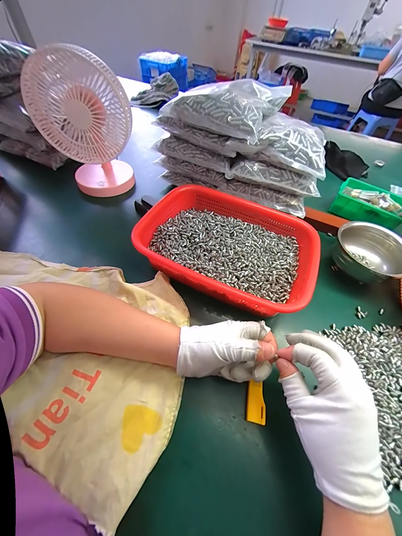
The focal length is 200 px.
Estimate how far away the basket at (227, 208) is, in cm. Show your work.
Opposite edges: (141, 217), (315, 287)
Physical span ≈ 33.5 cm
Span in pixels = sqrt((315 - 141)^2 + (287 - 217)^2) = 188 px
Depth = focal length * physical span / span in pixels = 200 * 33.5 / 188 = 35.6 cm
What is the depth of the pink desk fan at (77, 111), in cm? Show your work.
Opposite edges: (37, 48), (134, 184)
Physical span ≈ 34.4 cm
Span in pixels = sqrt((134 - 37)^2 + (184 - 48)^2) = 167 px
Depth = focal length * physical span / span in pixels = 200 * 34.4 / 167 = 41.2 cm
